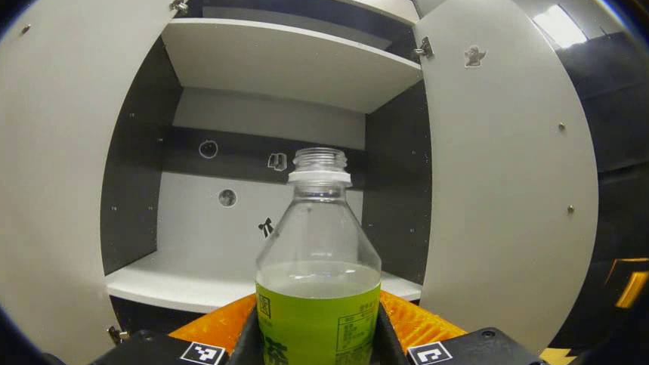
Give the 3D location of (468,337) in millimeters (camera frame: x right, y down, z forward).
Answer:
(55, 67, 62)

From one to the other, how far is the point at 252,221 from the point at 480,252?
1.393 feet

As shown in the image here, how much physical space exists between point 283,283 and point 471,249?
0.896 feet

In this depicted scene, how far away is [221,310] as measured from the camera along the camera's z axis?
4.20 inches

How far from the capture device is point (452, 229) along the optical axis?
29.9 cm

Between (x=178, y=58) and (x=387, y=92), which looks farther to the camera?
(x=387, y=92)

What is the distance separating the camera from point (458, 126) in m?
0.304

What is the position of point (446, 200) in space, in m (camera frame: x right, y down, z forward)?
(0.174, 0.029, 0.320)

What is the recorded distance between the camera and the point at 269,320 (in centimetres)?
8.8

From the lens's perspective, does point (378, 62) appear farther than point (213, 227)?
No

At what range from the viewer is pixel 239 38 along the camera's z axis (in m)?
0.314

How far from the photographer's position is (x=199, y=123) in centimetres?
47.0

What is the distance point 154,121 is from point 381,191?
47.4 cm

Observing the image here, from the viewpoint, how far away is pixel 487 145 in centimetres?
25.6

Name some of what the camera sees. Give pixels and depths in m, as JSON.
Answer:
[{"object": "cabinet", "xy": [288, 63], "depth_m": 0.392}, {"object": "bottle", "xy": [319, 301], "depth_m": 0.081}]

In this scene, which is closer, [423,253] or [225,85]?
[423,253]

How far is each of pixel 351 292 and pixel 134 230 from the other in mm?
390

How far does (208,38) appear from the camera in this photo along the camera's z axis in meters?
0.302
